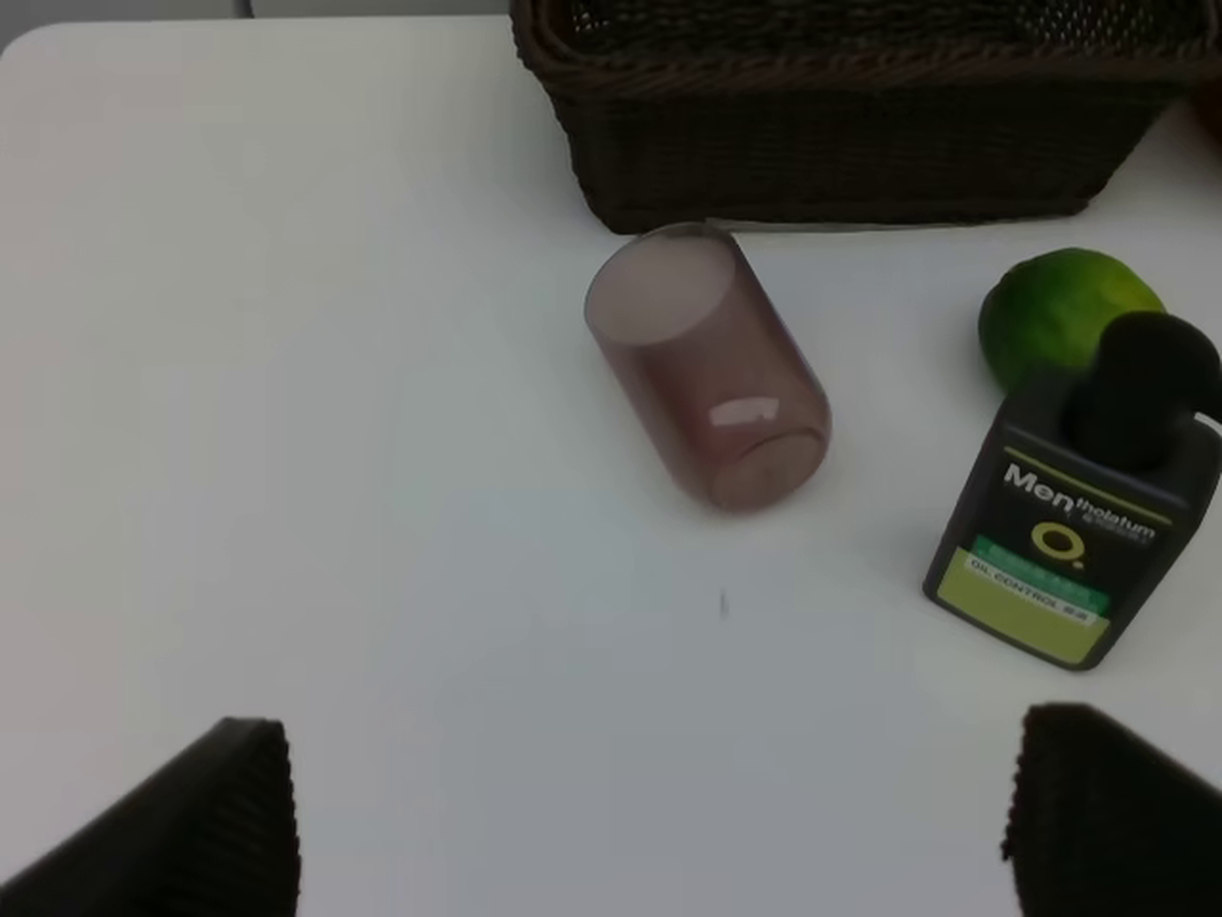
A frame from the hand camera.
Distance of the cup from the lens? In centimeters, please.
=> 40.5 centimetres.
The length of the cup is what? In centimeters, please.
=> 11.2 centimetres.
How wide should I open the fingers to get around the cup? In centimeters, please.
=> 5.7 centimetres.
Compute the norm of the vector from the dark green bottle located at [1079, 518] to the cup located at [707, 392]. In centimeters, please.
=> 12.9 centimetres.
